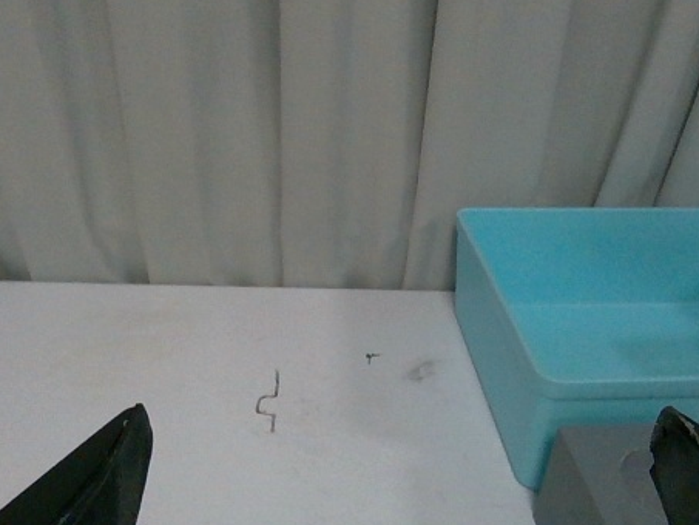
- How much farther from the camera is the surface at (496, 111) than the surface at (30, 454)?
- 0.086 metres.
- Kindly provide the distance between the surface at (378, 451) and the surface at (127, 487).
- 0.364 metres.
- distance from camera to the surface at (378, 451)?
- 0.434 metres.
- How far is the surface at (127, 487) from me, looking through this camera?
- 0.088 metres.
- What's the distance between the surface at (337, 504) and the surface at (681, 50)?
- 0.435 metres.
- How far does the camera sit from the surface at (695, 57)?
- 0.512 metres.
